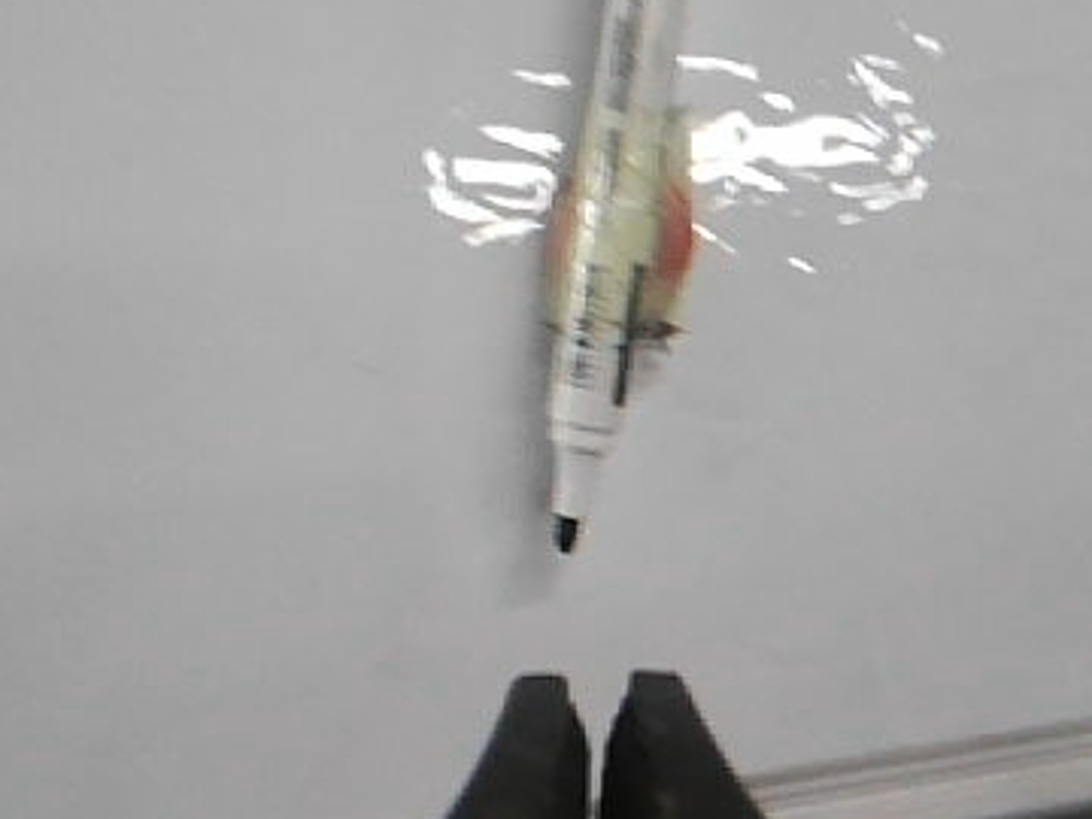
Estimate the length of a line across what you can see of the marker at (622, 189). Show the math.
Physical span ≈ 2.3 cm
Edge pixels: (567, 186), (685, 193)
Apparent span = √((685 - 567)² + (193 - 186)²) = 118 px
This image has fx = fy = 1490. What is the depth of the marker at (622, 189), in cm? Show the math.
Depth = focal length × physical span / apparent span = 1490 × 2.3 / 118 = 29.0 cm
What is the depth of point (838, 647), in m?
0.321
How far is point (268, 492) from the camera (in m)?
0.300
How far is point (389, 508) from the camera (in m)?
0.304
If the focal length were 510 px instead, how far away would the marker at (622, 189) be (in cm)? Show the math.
Depth = focal length × physical span / apparent span = 510 × 2.3 / 118 = 9.9 cm
